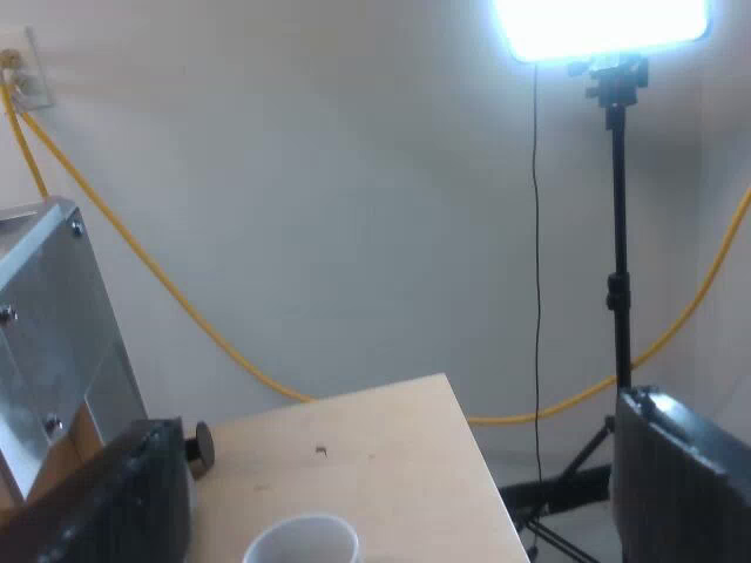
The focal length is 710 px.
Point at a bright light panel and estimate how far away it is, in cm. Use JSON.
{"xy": [600, 26], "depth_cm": 89.5}
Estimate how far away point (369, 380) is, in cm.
139.6
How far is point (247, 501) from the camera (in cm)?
69.8
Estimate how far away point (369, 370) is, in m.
1.387
